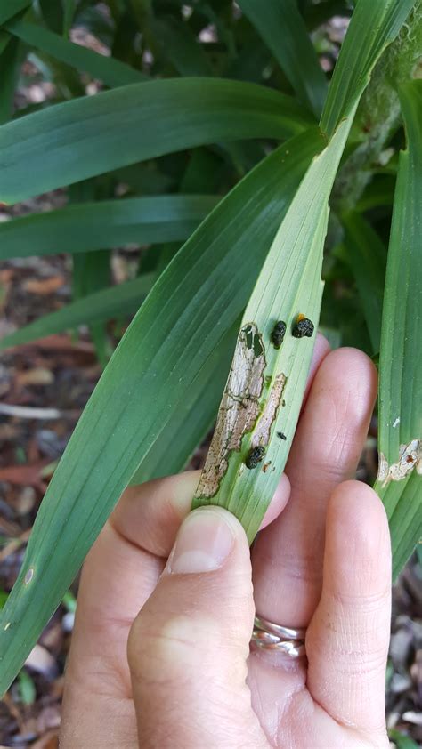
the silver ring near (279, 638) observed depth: 25.4 centimetres
